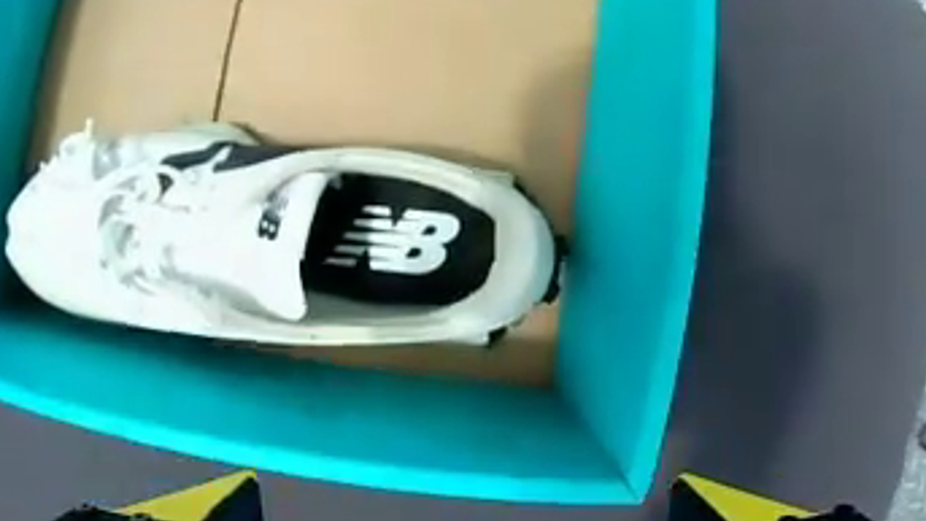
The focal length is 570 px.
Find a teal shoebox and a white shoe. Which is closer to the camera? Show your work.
Teal shoebox: at (646, 101), depth ≈ 21.3 cm
White shoe: at (282, 244), depth ≈ 19.1 cm
Compare the depths: 19.1 < 21.3
Closer: white shoe
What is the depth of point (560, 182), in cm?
30.7
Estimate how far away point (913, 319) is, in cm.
33.3
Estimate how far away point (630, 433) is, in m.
0.192
